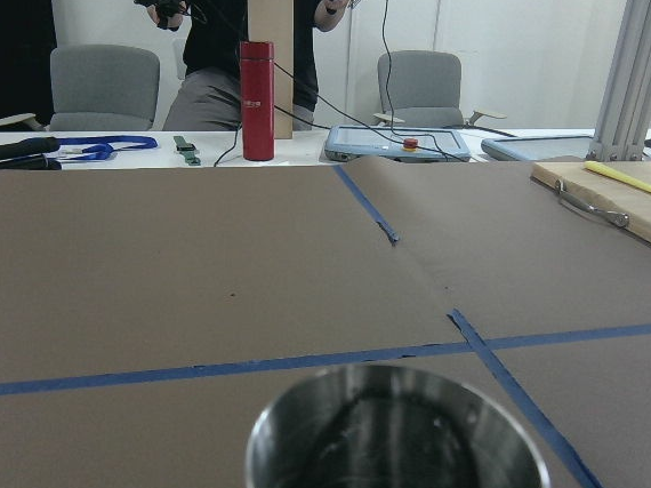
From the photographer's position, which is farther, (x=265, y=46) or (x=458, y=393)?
(x=265, y=46)

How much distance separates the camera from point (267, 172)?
64.8 centimetres

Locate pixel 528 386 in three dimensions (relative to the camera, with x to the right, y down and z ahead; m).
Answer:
(0.111, 0.078, 0.289)

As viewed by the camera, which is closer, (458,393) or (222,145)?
(458,393)

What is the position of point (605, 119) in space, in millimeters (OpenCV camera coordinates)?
(372, -165, 707)

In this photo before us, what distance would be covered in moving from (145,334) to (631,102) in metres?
0.671

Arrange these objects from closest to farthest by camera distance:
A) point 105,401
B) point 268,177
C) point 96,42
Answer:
point 105,401, point 268,177, point 96,42

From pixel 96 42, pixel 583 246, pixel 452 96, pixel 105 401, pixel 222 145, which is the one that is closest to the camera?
pixel 105 401

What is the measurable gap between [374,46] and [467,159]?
1.621m

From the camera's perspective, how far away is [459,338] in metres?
0.329

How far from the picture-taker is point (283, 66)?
3.938 feet

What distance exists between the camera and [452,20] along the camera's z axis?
8.344 feet

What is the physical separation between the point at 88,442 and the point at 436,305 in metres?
0.229

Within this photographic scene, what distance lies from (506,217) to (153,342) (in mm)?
365

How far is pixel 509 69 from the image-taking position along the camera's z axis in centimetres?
271.1

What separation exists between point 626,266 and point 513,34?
8.327ft

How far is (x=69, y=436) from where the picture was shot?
244 millimetres

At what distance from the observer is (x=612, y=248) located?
0.468m

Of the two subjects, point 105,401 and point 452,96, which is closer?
point 105,401

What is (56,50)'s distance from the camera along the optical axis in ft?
6.541

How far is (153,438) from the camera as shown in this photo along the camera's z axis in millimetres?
244

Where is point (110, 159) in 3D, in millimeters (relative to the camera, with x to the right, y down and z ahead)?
(-424, -166, 1048)

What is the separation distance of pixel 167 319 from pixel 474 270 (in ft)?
0.771
